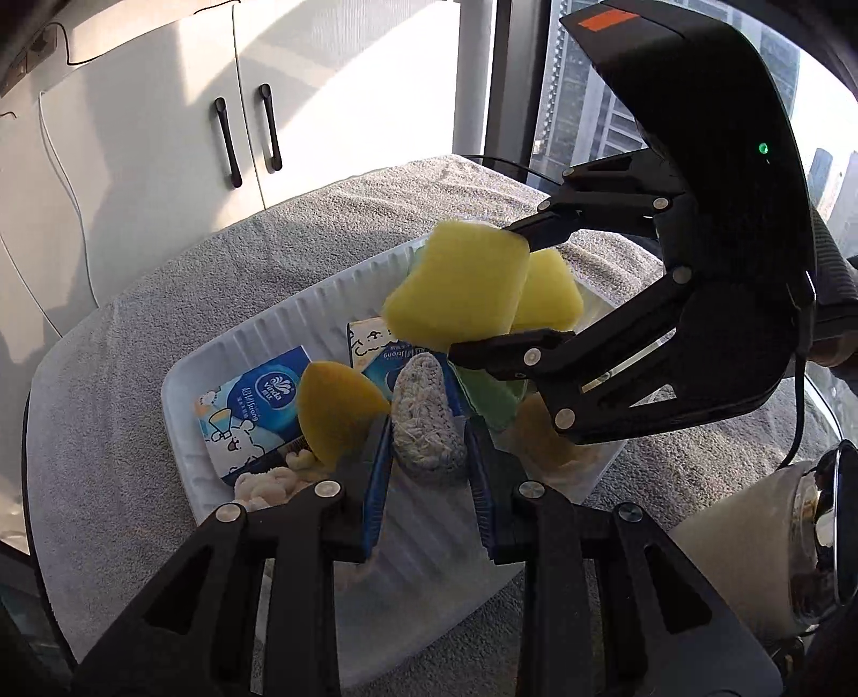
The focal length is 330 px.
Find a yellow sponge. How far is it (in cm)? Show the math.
Pixel: (466, 284)
Edge pixels: (411, 272), (517, 305)
Apparent span = sqrt((517 - 411)^2 + (305 - 272)^2) = 111 px
Physical span ≈ 5.2 cm
Depth = focal length * physical span / apparent span = 330 * 5.2 / 111 = 15.5 cm
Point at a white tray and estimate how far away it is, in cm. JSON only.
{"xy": [433, 575], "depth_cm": 12.7}
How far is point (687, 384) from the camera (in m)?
0.072
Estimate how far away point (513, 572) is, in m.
0.105
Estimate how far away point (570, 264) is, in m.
0.281
